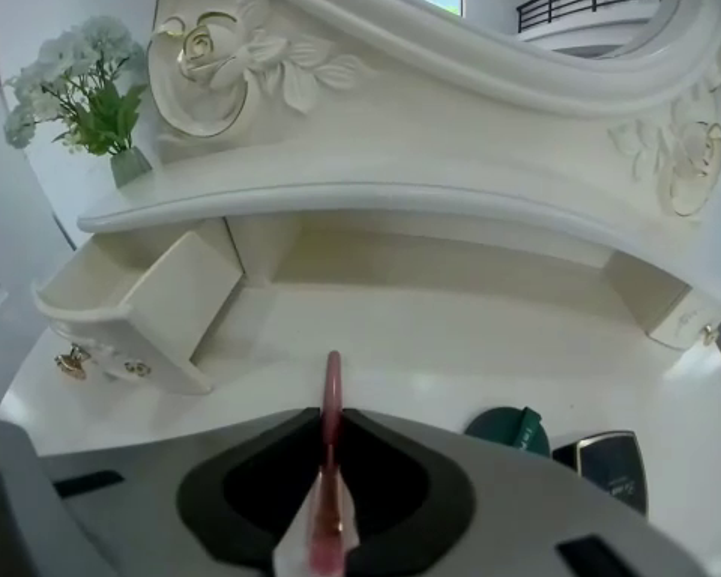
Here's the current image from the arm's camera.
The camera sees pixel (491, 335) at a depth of 6 in.
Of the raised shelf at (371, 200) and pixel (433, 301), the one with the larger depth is pixel (433, 301).
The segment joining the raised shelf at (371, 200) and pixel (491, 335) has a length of 5 in.
